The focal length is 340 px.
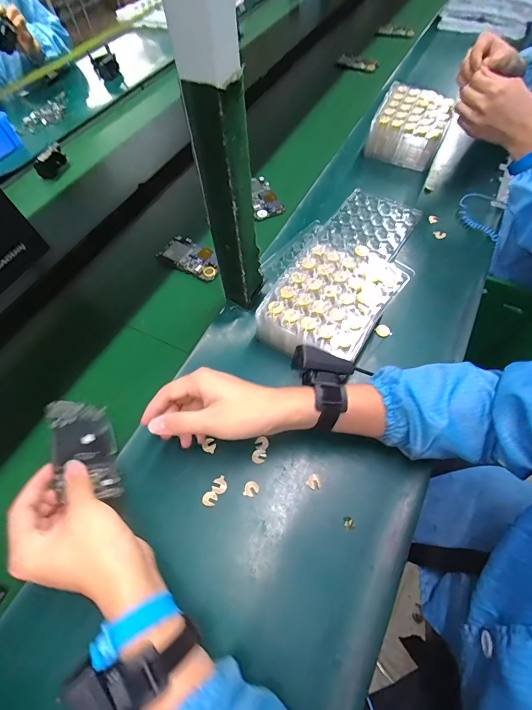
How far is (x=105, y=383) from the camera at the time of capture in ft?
1.683

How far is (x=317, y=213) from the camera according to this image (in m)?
0.664

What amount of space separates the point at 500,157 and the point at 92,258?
0.810m

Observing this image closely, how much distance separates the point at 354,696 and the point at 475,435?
0.280 meters

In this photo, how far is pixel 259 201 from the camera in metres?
0.692

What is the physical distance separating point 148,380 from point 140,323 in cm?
9.9

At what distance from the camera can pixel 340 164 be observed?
70.5 centimetres

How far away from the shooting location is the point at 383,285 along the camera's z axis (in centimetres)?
46.4

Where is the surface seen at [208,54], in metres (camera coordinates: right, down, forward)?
(-0.044, -0.232, 0.264)

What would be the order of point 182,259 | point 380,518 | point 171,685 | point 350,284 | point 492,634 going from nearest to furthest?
point 171,685 < point 492,634 < point 380,518 < point 350,284 < point 182,259

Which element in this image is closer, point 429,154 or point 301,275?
point 301,275

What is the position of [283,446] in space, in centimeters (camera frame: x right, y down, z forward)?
(2.3, 11.8, 44.2)

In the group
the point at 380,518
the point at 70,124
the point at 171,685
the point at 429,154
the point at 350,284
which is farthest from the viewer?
the point at 70,124

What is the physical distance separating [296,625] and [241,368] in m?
0.304

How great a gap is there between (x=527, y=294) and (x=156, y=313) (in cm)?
73.9

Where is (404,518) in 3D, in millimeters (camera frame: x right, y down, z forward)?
(162, 191, 398)

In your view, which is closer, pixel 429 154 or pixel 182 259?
pixel 182 259

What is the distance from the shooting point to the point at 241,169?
0.358m

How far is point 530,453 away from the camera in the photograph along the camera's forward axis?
0.332 m

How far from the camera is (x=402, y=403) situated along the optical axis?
0.359 meters

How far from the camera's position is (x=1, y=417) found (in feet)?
1.831

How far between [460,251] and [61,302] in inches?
27.82

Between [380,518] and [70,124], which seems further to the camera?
[70,124]
